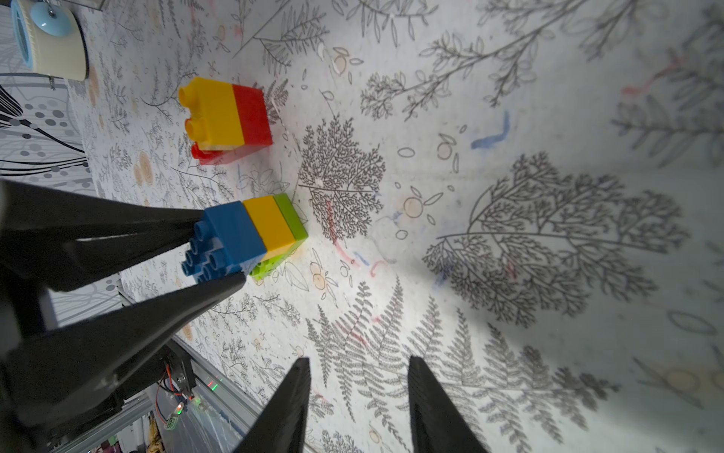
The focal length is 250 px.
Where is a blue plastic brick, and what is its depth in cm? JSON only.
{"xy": [227, 249], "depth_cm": 12.4}
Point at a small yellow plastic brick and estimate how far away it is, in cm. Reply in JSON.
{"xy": [207, 96], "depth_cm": 13.2}
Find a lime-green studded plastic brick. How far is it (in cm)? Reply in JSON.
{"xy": [295, 221], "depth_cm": 15.8}
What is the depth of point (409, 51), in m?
0.101
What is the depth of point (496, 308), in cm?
10.2
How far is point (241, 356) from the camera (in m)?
0.262
